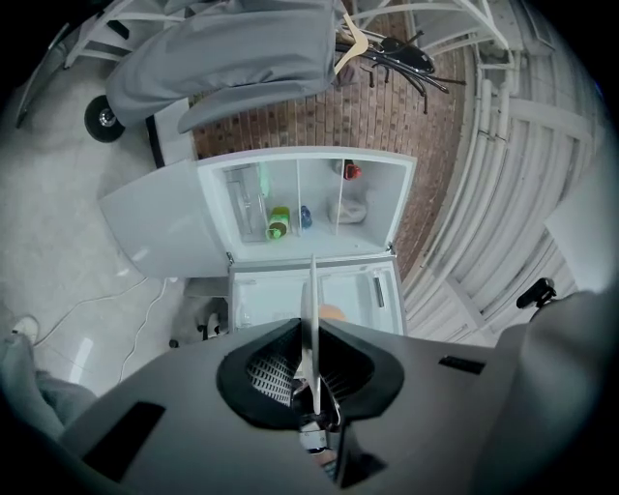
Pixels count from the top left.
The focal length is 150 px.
Input: How far away does the spot at (395, 266) sit from the point where this was shot?
[1] 63.5 centimeters
[2] 98.1 centimeters
Output: 1
Input: Is the spot at (205, 241) less than 30 centimeters out from the lens?
[1] Yes
[2] No
Output: 2
Input: Estimate depth: the spot at (280, 271).
[1] 60.7 centimeters
[2] 28.7 centimeters
Output: 1
Input: Which is farther away in this picture, the spot at (284, 298) or the spot at (244, 232)?
[1] the spot at (244, 232)
[2] the spot at (284, 298)
Output: 1
Input: Need depth of the spot at (283, 114) from the camera.
[1] 33.4 centimeters
[2] 70.0 centimeters
[3] 15.9 centimeters
[4] 7.6 centimeters
Output: 2
Input: Give me the depth of the spot at (353, 255).
[1] 16.6 centimeters
[2] 66.2 centimeters
[3] 33.1 centimeters
Output: 2
